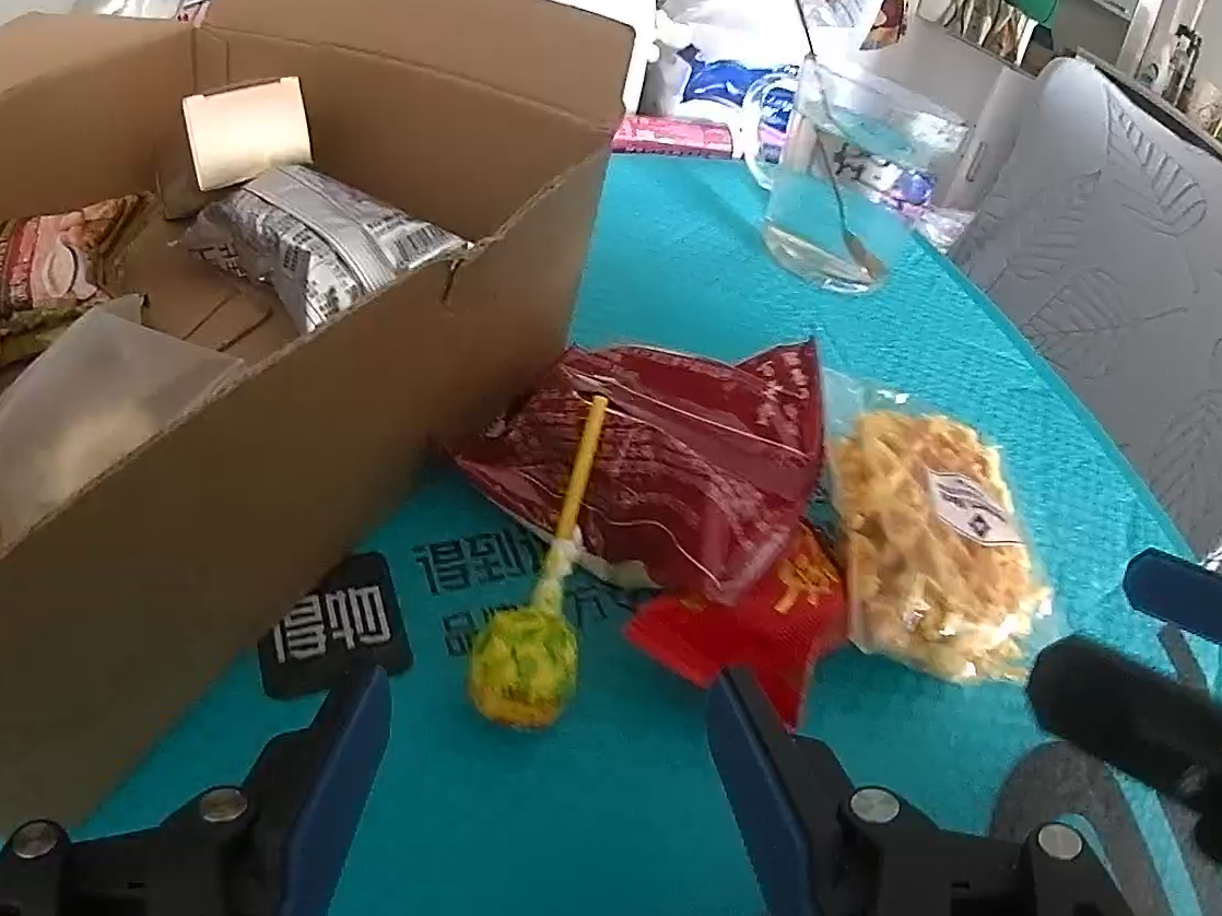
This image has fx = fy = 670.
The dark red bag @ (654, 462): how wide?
3.7 in
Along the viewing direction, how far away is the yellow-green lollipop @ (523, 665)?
5.5 in
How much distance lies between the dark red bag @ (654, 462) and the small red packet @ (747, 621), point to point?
1.7 in
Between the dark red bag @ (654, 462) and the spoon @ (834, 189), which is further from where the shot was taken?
The spoon
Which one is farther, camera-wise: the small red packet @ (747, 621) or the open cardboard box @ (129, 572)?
The small red packet
